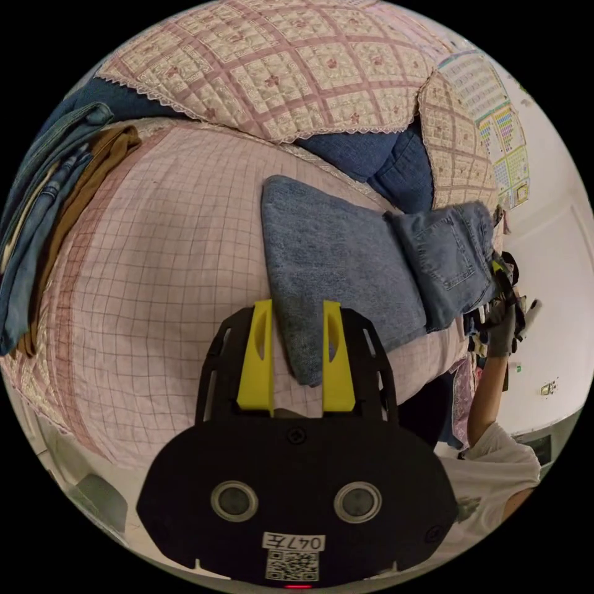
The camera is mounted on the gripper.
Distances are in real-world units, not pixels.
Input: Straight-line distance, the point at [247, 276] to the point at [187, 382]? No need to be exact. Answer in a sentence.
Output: Going straight from the point at [247, 276] to the point at [187, 382] covers 15 cm.
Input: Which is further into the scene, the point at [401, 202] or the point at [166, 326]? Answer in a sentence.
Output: Seen from the camera, of the point at [401, 202] and the point at [166, 326] the further one is the point at [401, 202].
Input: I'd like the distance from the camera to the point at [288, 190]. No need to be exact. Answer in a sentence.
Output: The image puts the point at [288, 190] at a depth of 28 cm.
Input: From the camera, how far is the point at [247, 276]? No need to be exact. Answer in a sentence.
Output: From the lens, the point at [247, 276] is about 22 cm away.
